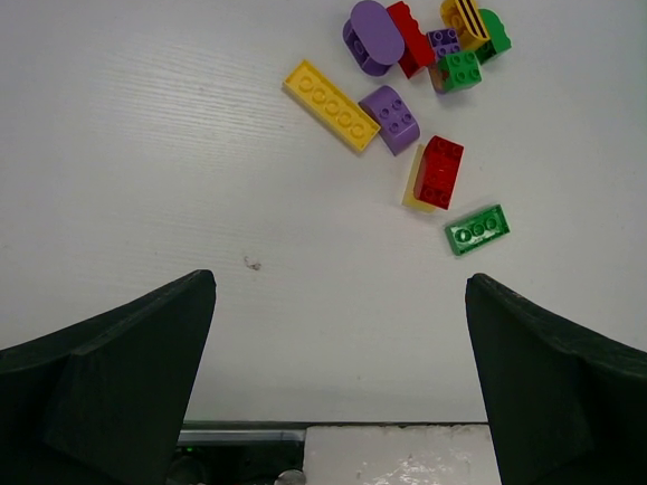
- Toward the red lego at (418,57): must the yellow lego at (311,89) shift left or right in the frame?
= right
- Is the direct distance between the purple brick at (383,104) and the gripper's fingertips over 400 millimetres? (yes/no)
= no
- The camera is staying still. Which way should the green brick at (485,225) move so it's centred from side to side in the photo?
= left
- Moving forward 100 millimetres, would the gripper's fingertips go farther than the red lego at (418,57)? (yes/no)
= no
